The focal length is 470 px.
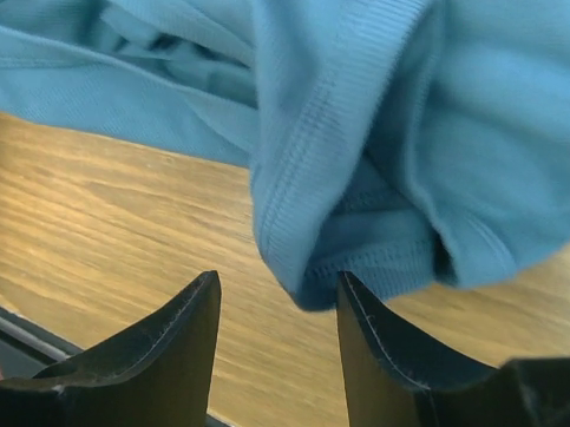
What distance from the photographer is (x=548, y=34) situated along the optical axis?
0.12 m

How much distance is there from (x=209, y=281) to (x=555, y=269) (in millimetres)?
128

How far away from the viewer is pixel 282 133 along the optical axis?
0.13m

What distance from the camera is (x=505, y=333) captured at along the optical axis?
7.16 inches

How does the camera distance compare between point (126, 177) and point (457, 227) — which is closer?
point (457, 227)

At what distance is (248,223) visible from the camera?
0.22 meters

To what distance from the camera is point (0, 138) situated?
0.29 metres

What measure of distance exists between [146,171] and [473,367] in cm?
20.4

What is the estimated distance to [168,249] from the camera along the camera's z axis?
9.77 inches

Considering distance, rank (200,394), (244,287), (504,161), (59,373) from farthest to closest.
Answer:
(244,287) → (504,161) → (200,394) → (59,373)

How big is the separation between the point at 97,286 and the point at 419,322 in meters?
0.19

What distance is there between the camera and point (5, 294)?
32.0 cm

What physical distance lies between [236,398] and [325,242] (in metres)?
0.14

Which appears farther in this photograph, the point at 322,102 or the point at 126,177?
the point at 126,177

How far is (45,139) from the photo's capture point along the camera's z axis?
0.890 feet

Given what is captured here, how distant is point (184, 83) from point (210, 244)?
8.3 centimetres

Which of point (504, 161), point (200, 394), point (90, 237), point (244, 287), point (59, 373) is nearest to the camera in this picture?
point (59, 373)

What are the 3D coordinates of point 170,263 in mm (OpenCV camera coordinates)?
(-61, 27, 250)

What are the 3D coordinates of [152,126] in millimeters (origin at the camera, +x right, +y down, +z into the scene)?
(-55, -36, 196)

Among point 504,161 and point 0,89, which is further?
point 0,89

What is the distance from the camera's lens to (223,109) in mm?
183

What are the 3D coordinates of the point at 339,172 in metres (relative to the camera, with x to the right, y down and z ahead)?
(0.015, -0.011, 0.125)

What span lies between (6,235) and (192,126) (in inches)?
7.44
